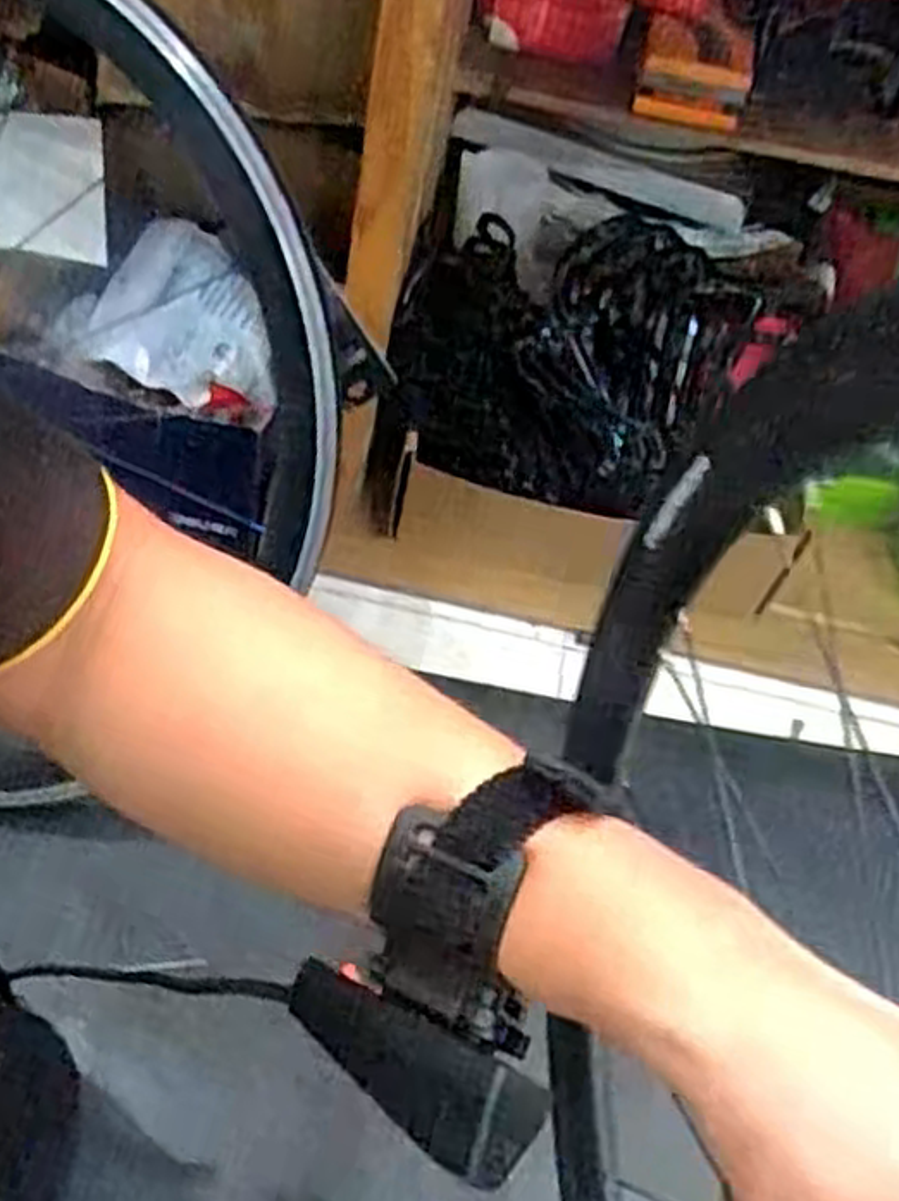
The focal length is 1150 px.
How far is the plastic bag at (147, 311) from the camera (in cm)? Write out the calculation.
Opposite edges: (45, 334), (268, 334)
True size ≈ 16.3 cm
Apparent size = 268 - 45 = 223 px
Distance from the camera = focal length · true size / apparent size = 1150 · 16.3 / 223 = 84.1 cm
